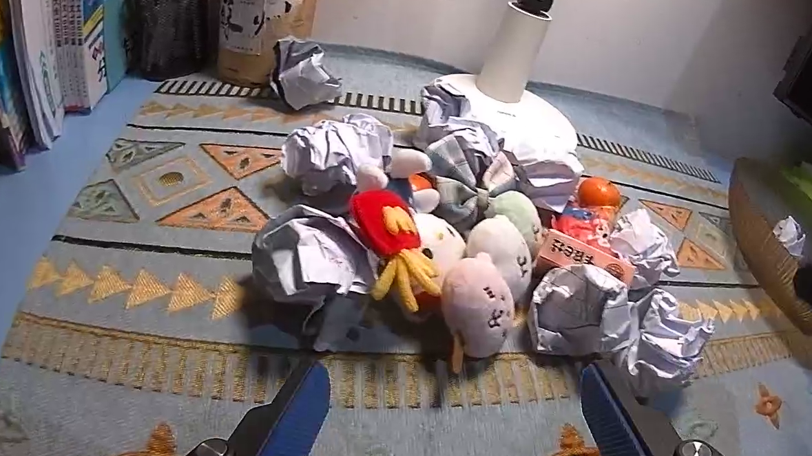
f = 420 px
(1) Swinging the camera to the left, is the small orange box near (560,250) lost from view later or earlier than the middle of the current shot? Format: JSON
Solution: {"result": "earlier"}
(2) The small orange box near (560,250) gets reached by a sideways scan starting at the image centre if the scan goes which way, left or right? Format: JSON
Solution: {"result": "right"}
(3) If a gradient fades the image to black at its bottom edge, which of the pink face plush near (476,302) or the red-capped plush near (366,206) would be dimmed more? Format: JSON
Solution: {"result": "the pink face plush"}
